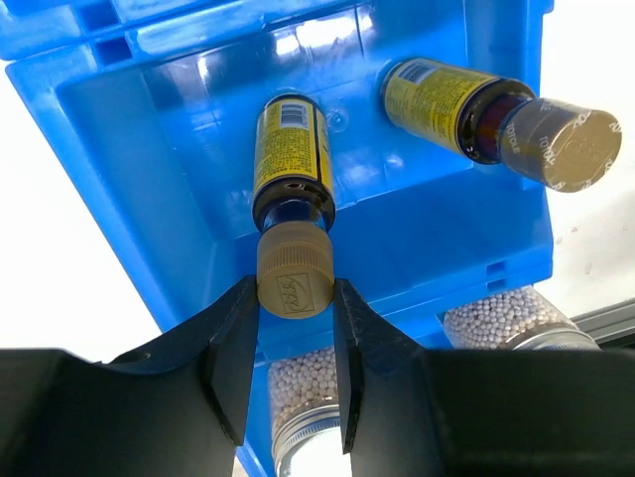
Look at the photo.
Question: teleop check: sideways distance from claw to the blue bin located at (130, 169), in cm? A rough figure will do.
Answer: Left by 8 cm.

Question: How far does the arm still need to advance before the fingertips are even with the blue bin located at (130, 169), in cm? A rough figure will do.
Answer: Roughly 6 cm.

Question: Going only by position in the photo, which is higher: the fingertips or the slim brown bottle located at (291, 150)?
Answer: The slim brown bottle located at (291, 150).

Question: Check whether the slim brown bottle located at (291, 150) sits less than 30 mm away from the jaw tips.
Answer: Nope.

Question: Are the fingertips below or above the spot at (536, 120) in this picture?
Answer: Below.

